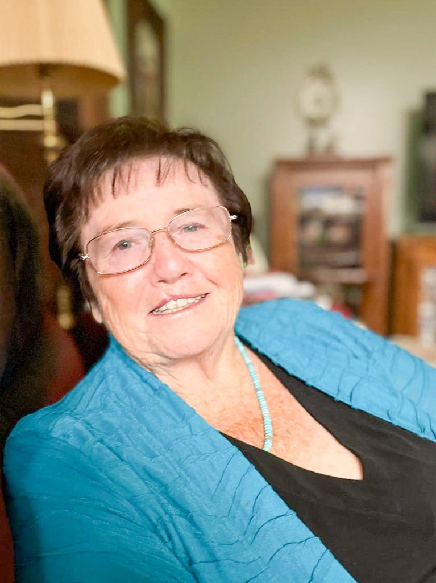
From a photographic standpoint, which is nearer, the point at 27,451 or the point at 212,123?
the point at 27,451

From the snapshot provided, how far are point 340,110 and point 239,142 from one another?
0.83m

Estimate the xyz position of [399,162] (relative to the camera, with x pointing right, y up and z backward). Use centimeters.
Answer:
(143, 102, -388)

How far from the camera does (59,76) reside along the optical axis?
4.80 ft

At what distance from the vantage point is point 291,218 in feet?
11.5

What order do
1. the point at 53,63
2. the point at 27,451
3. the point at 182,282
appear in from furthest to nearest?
the point at 53,63 > the point at 182,282 > the point at 27,451

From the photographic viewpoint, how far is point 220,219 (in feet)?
2.95

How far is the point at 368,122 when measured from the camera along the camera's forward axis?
3.87 m

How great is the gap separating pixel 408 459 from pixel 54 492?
60 centimetres

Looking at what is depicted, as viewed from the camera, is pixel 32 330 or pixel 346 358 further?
pixel 346 358

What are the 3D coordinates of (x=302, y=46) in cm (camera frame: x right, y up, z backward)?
(66, 192, -385)

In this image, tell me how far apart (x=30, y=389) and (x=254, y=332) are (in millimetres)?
497

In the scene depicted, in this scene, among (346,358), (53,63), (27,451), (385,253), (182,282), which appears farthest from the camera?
(385,253)

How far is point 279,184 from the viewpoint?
3455 millimetres

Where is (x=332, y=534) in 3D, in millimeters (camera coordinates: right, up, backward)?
(172, -362, -733)

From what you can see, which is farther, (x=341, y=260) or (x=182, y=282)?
(x=341, y=260)

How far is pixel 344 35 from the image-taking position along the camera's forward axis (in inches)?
149

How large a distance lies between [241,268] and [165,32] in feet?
11.2

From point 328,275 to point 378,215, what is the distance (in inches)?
21.2

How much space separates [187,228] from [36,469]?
0.44 metres

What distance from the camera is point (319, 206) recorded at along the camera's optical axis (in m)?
3.50

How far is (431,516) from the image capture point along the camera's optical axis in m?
0.80

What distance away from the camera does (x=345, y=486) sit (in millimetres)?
791
